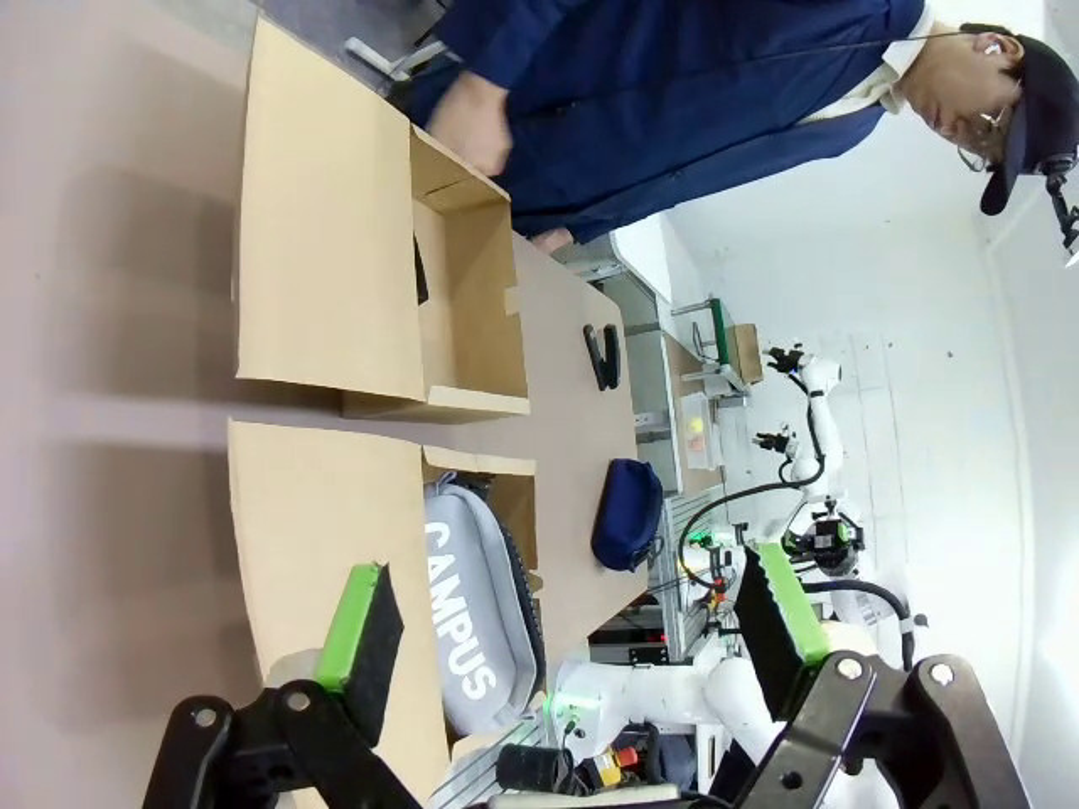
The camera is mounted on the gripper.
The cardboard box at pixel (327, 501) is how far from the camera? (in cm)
about 32.1 cm

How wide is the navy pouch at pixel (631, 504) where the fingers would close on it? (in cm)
about 10.5 cm

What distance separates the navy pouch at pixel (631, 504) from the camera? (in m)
about 1.019 m

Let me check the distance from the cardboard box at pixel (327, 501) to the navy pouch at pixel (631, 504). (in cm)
about 75.6 cm

